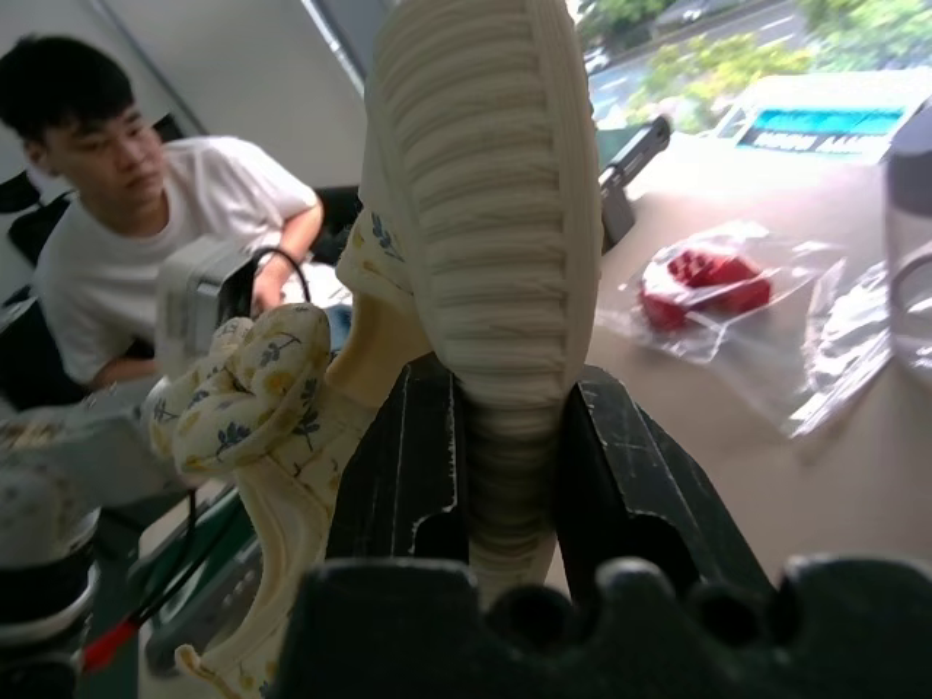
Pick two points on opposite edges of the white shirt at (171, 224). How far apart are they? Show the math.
Physical span ≈ 45.1 cm
Edge pixels: (48, 325), (263, 151)
Span in the image = √((263 − 48)² + (325 − 151)²) = 277 px
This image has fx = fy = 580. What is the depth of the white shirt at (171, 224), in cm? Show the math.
Distance from the camera = focal length × physical span ÷ span in the image = 580 × 45.1 ÷ 277 = 94.4 cm
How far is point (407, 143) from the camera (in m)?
0.08
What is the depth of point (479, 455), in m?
0.08
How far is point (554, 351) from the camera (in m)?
0.07
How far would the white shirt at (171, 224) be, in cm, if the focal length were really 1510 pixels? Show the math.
Distance from the camera = focal length × physical span ÷ span in the image = 1510 × 45.1 ÷ 277 = 245.9 cm
